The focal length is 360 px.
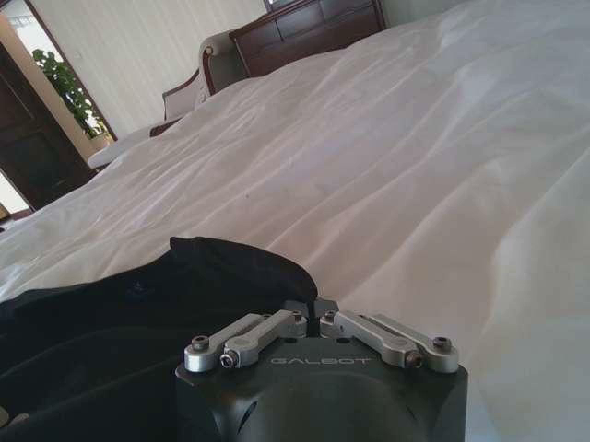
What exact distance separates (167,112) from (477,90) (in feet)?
12.27

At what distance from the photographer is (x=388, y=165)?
36.9 centimetres

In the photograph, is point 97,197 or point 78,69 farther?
point 78,69

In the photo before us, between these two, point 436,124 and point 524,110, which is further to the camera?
point 436,124

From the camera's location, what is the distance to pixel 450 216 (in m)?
0.26

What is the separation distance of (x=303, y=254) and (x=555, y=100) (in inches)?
11.02

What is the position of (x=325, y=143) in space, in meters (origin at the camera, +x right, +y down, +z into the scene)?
(0.046, -0.107, 0.477)

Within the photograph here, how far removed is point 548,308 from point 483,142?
0.20m

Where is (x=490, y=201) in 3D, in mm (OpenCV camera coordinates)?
(143, -16, 256)

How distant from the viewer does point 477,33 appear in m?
0.61

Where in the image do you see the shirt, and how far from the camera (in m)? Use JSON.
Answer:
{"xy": [230, 272], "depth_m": 0.262}

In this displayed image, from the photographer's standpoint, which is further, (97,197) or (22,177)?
(22,177)

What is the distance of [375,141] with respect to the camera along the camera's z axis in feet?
1.40

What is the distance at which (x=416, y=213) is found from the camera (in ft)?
0.93

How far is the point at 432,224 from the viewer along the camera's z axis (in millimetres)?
263

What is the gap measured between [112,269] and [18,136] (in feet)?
15.55

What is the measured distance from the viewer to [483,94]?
410 millimetres

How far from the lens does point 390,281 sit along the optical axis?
9.21 inches
